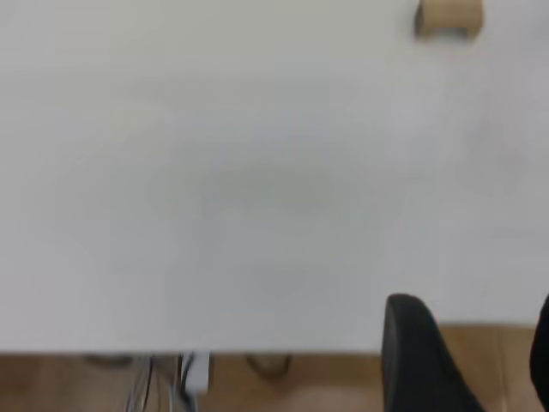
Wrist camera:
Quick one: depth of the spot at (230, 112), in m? 0.533 metres
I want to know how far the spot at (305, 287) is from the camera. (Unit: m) 0.472 metres
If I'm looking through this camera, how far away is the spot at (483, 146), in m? 0.515 metres
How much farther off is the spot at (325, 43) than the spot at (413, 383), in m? 0.472 metres
